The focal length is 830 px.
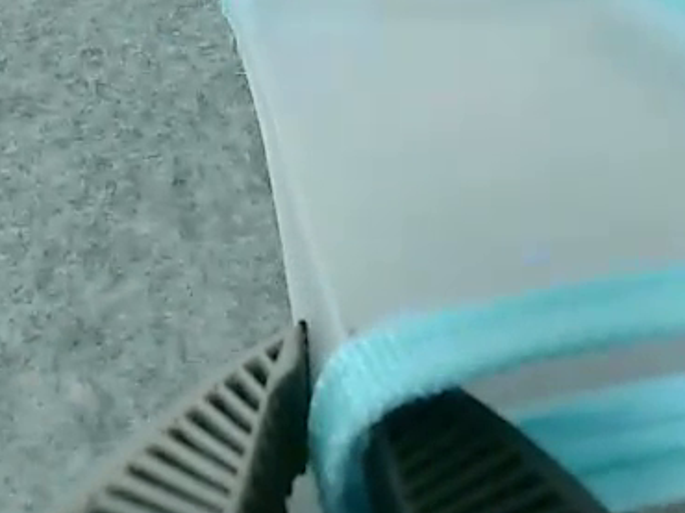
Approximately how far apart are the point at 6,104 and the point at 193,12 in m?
0.07

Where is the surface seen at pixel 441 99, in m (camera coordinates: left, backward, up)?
(-0.027, -0.227, 0.043)

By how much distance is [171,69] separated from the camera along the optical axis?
11.21 inches

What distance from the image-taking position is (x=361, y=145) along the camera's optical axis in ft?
0.71

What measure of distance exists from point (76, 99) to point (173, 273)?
7.9 cm

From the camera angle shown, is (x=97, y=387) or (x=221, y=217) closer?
(x=97, y=387)

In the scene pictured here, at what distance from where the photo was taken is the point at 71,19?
0.30 metres

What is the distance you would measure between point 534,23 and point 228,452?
19.2cm

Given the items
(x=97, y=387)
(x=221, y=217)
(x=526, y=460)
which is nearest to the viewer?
(x=526, y=460)

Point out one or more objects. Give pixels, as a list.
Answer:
- pouch [550,134]

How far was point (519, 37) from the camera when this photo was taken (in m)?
0.25

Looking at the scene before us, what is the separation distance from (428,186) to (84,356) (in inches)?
4.13

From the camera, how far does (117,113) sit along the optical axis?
0.908ft

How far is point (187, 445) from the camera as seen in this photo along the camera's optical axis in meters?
0.10

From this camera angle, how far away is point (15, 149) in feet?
0.90

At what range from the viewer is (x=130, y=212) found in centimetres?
25.6

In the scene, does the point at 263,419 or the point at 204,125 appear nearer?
the point at 263,419

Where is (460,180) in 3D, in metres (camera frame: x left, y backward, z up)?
(-0.029, -0.206, 0.019)
